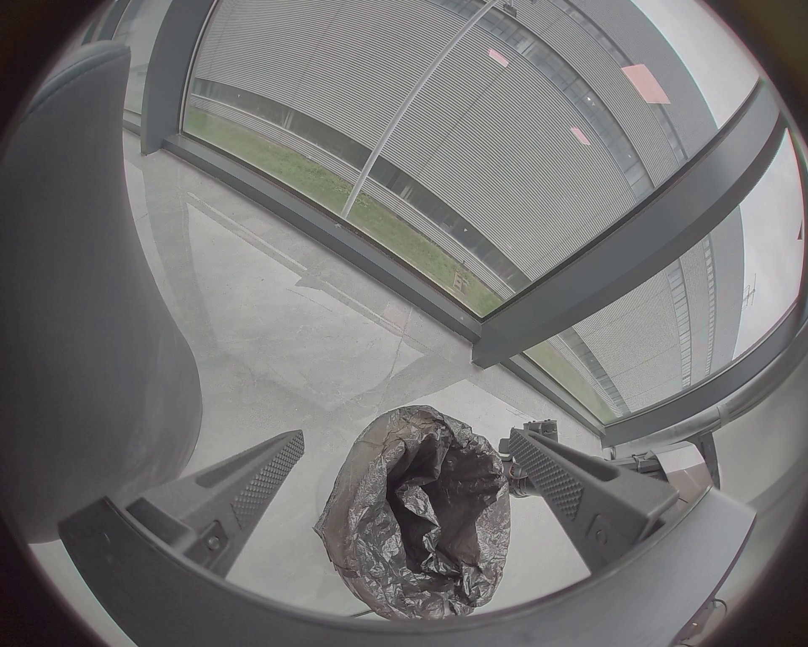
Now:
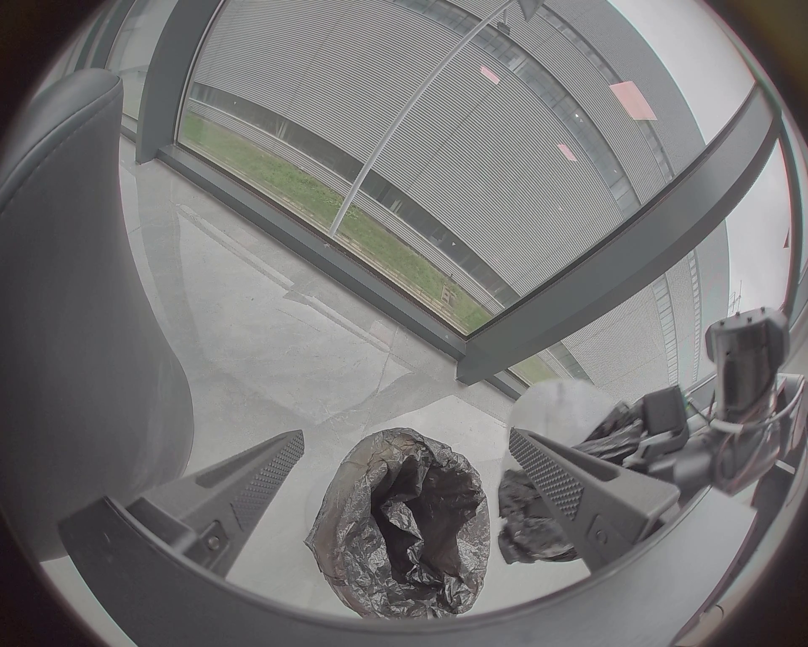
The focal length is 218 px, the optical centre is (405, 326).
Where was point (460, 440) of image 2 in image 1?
[475, 425]
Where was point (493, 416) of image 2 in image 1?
[507, 401]
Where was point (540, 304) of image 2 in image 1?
[554, 287]
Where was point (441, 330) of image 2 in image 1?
[453, 316]
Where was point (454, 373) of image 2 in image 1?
[470, 356]
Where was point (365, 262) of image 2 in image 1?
[377, 246]
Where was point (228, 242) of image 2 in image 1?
[239, 226]
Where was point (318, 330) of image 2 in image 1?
[330, 313]
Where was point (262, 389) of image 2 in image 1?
[273, 370]
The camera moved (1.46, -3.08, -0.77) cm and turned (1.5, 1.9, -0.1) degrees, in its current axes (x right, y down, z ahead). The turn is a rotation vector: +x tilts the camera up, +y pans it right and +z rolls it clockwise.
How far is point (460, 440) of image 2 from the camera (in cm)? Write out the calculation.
In image 1: (475, 425)
Lens distortion: too large to triangulate
Estimated depth ≈ 61.3 cm
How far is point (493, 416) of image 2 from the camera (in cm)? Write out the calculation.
In image 1: (507, 401)
Lens distortion: too large to triangulate
Estimated depth ≈ 76.8 cm
